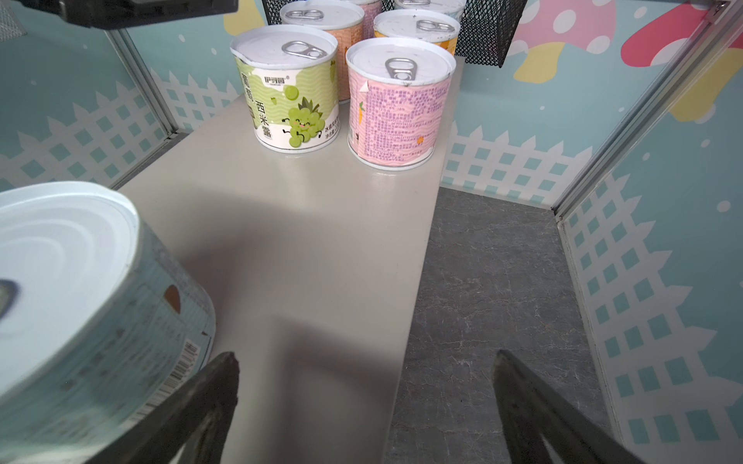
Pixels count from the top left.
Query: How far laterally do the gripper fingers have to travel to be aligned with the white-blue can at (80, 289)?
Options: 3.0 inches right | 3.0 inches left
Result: 3.0 inches left
